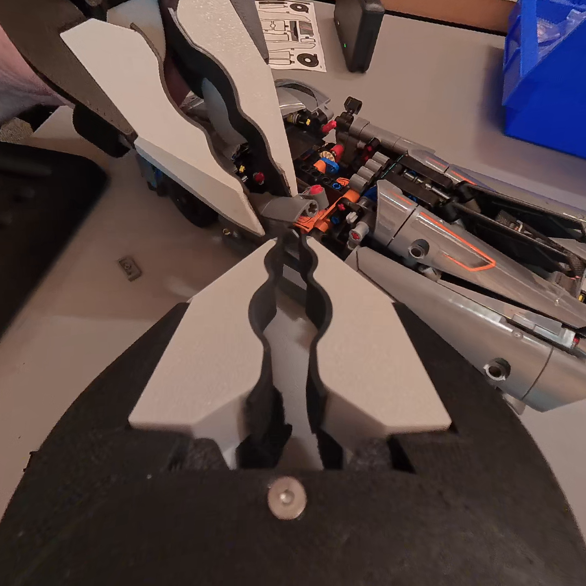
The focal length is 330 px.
From where this photo was taken, how far away is the spot at pixel (404, 142), in millimetres?
Seen from the camera, the spot at pixel (404, 142) lies at a depth of 178 millimeters.
the depth at the spot at pixel (273, 457), in millimetres?
From the viewpoint of this photo, the spot at pixel (273, 457) is 164 millimeters away.
the spot at pixel (1, 401) or the spot at pixel (319, 80) nearer to camera
The nearer to the camera, of the spot at pixel (1, 401) and the spot at pixel (319, 80), is the spot at pixel (1, 401).
Camera-to-spot at pixel (580, 571) range, in millimetres?
The distance between the lens and the spot at pixel (580, 571) is 49 millimeters.
How far do you reckon the spot at pixel (37, 80) is from the spot at pixel (273, 457), in millimetres?
The distance from the spot at pixel (37, 80) to the spot at pixel (273, 457) is 215 millimeters.
Please estimate how far the spot at pixel (319, 80) lies from the spot at pixel (1, 401). Answer in millimetres.
The distance of the spot at pixel (319, 80) from the spot at pixel (1, 401) is about 353 millimeters.
